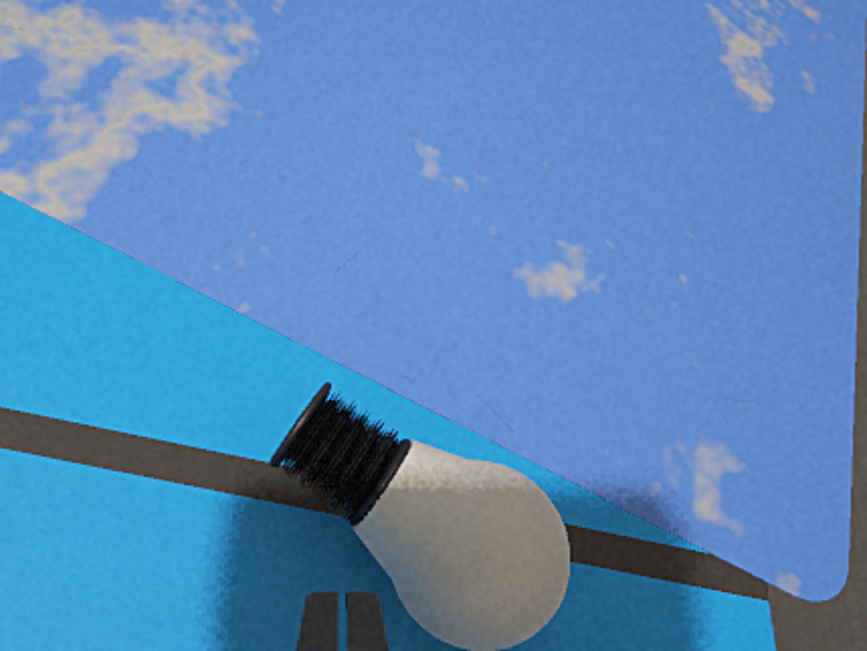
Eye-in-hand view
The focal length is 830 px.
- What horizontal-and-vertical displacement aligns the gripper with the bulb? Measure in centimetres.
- Right: 1.4 cm, up: 0.9 cm
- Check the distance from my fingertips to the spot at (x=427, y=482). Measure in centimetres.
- 2.1 cm
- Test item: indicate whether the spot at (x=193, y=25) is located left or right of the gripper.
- Left
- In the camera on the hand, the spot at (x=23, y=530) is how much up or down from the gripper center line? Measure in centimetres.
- Up: 0.5 cm
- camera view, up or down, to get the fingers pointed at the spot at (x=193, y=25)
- Up
